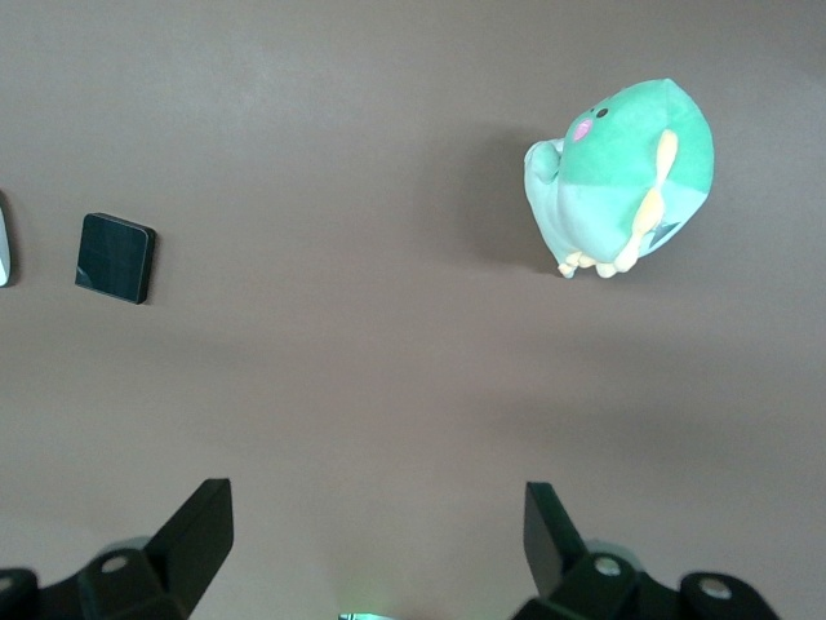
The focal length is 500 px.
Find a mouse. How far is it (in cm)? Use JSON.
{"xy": [3, 239], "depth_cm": 54.3}
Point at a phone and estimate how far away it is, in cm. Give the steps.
Position in the image: (114, 256)
Edges: (109, 294), (121, 218)
Size in the image = √((121 − 109)² + (294 − 218)²) = 77 px
Physical size ≈ 8.5 cm
Distance from the camera = focal length × physical size ÷ size in the image = 500 × 8.5 ÷ 77 = 55.2 cm
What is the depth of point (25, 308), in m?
0.565
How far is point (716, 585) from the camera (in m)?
0.095
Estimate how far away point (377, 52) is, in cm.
48.3
